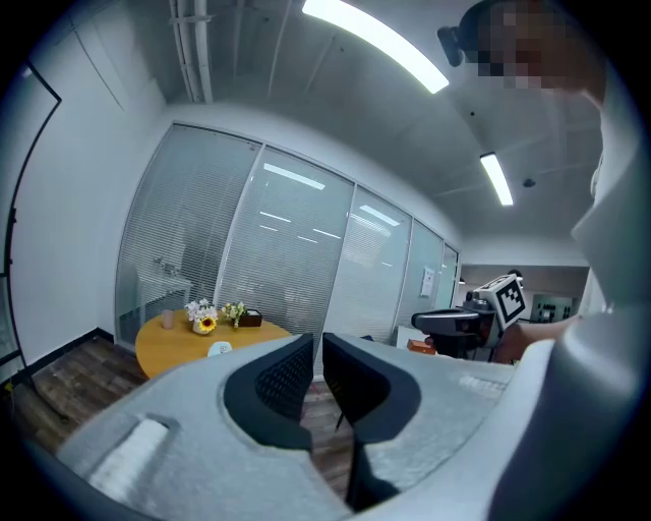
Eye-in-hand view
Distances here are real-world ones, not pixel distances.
Can you measure the point at (272, 256) to the point at (409, 204)? No need to be exact. Answer: Roughly 220cm.
Looking at this photo, what's the depth of the point at (219, 340)? No need to be exact. Answer: Roughly 74cm.
Find the depth of the point at (205, 200). No need to be exact. Answer: Roughly 116cm.
Please report the distance between the lens and the point at (366, 178). No need to be exact. Answer: Roughly 185cm.
Does the point at (393, 170) appear closer to the camera than the point at (317, 126) in this picture? Answer: Nope.
